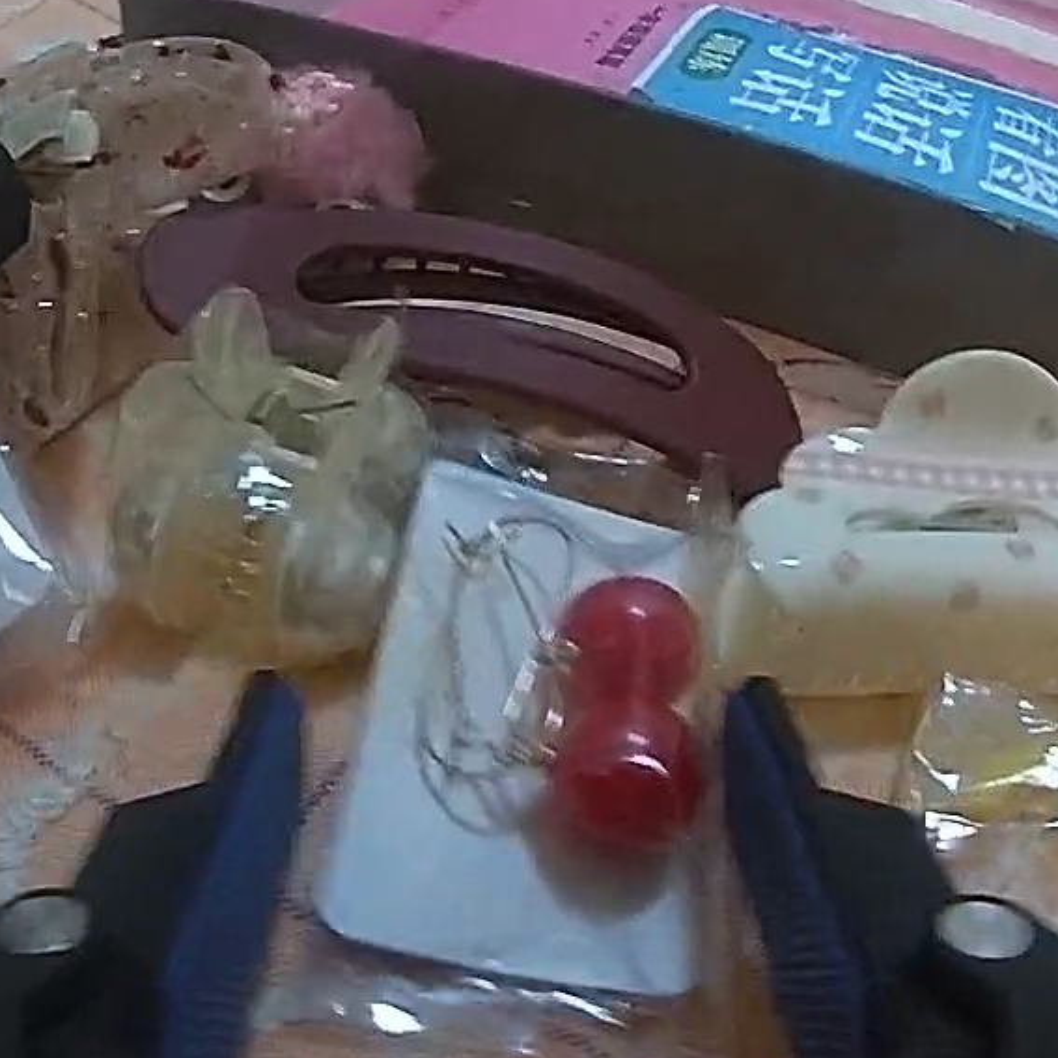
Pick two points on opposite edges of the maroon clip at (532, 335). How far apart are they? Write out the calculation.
Actual span ≈ 10.6 cm
Endpoints: (159, 224), (797, 414)
Span in the image = √((797 − 159)² + (414 − 224)²) = 666 px
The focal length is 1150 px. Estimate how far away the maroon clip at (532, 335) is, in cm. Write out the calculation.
Distance = focal length × actual span ÷ span in the image = 1150 × 10.6 ÷ 666 = 18.3 cm
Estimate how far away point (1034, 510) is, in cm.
14.1
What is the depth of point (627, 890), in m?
0.113
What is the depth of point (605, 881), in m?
0.114
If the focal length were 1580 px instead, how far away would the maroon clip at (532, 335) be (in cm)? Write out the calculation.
Distance = focal length × actual span ÷ span in the image = 1580 × 10.6 ÷ 666 = 25.1 cm
